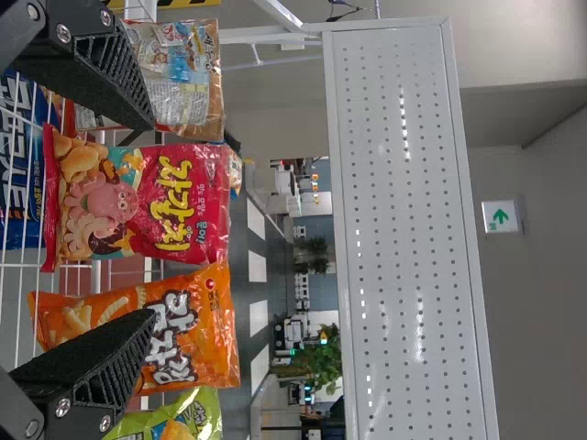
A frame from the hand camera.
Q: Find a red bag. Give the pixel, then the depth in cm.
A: (138, 204), 43.5 centimetres
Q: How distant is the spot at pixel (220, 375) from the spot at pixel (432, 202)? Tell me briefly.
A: It's about 36.4 centimetres.
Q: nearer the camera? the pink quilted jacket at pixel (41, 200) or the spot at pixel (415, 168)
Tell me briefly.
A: I can't find the pink quilted jacket in this picture.
